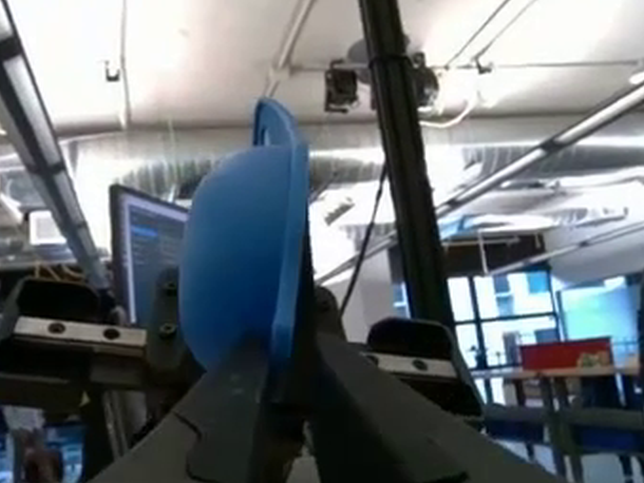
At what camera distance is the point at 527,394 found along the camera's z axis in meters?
5.554

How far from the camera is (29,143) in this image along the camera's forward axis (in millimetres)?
2857

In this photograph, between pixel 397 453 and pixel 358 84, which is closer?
pixel 397 453

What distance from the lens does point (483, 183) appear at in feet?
18.570

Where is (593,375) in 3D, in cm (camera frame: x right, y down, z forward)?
(208.5, 105.2, 511.6)

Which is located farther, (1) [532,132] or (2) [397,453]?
(1) [532,132]

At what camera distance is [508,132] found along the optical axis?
5.326 m

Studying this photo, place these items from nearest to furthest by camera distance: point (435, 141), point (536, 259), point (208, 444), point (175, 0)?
point (208, 444) < point (175, 0) < point (435, 141) < point (536, 259)

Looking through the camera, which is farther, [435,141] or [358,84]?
[435,141]

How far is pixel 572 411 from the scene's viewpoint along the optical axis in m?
5.045

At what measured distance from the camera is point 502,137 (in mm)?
5306

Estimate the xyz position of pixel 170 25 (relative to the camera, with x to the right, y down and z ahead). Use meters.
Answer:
(-0.921, -1.300, 3.656)

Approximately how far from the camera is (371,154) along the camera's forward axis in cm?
498.3

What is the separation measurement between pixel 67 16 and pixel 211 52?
3.150 ft

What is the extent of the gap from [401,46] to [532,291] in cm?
574.3

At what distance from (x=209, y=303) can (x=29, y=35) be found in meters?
3.955

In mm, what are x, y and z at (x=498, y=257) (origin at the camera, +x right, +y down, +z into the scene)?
(1657, 163, 6223)

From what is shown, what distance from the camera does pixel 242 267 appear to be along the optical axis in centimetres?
11.2

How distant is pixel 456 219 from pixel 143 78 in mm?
3408

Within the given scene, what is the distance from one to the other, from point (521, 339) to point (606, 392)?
1.041 m

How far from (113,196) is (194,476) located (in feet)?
3.255

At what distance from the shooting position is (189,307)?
0.395 ft

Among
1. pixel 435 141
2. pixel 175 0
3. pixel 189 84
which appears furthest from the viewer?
pixel 435 141
